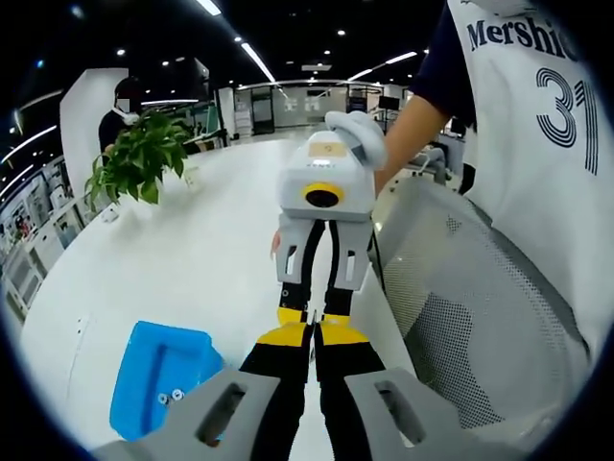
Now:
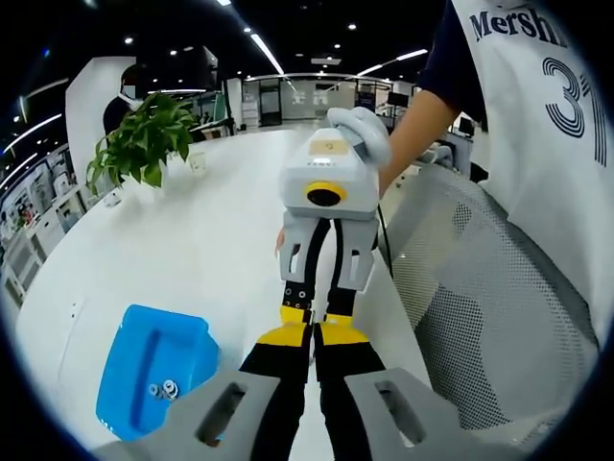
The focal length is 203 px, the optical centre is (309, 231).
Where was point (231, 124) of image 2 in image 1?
[224, 135]
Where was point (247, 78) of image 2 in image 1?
[239, 87]
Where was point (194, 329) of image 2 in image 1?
[198, 343]
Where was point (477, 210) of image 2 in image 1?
[464, 220]
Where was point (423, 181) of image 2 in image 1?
[412, 191]
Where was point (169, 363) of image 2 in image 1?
[176, 374]
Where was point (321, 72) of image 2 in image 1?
[312, 79]
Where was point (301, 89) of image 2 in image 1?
[293, 96]
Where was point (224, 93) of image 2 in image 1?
[216, 103]
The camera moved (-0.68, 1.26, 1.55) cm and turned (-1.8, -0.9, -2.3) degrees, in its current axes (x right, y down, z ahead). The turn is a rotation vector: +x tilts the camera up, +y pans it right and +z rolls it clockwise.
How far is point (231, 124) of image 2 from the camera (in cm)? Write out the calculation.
Match in image 1: (224, 135)
Lens distortion: too large to triangulate
Depth by eye ≈ 153.0 cm
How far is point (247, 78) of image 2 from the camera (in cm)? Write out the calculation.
Match in image 1: (239, 87)
Lens distortion: too large to triangulate
Depth by eye ≈ 476.9 cm
